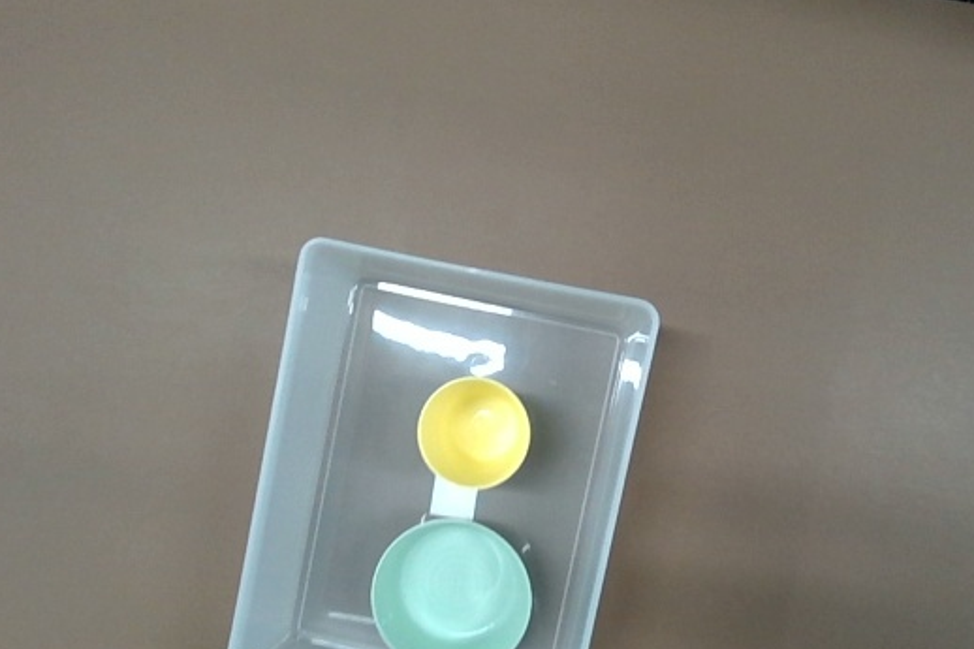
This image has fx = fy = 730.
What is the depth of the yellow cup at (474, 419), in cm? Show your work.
Actual span ≈ 7.9 cm
Edge pixels: (474, 377), (474, 488)
Span in the image = 488 - 377 = 111 px
Depth = focal length · actual span / span in the image = 730 · 7.9 / 111 = 52.0 cm
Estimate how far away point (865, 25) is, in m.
0.560
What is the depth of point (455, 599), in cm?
58.9
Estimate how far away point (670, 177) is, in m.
0.570
